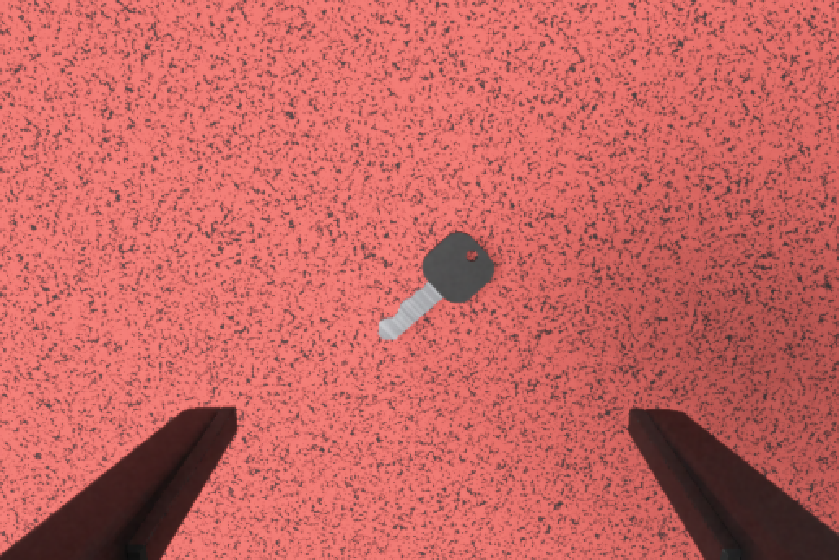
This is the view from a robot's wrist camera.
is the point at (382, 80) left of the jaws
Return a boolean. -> True
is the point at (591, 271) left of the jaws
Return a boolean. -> False
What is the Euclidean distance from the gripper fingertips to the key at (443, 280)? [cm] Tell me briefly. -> About 9.8 cm from the key at (443, 280).
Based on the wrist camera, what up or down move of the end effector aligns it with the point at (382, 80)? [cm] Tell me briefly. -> Shift 5.6 cm up to line up.
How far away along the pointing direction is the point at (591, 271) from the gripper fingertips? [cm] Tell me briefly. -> 10.1 cm from the fingertips.
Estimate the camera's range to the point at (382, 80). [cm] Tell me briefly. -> The camera is 17.5 cm from the point at (382, 80).
